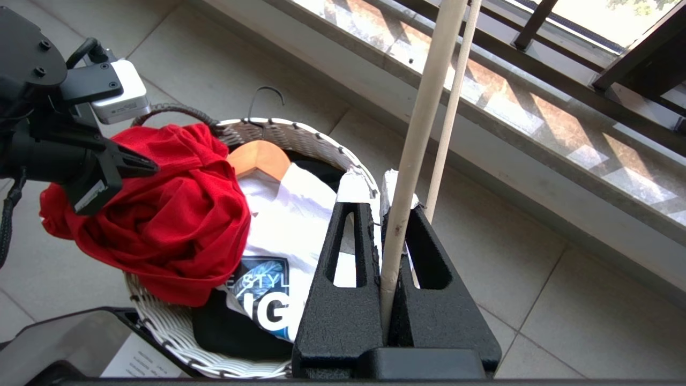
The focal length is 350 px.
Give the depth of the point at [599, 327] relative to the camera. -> 28.4in
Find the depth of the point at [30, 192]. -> 34.0in
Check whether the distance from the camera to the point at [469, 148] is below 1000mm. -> Yes
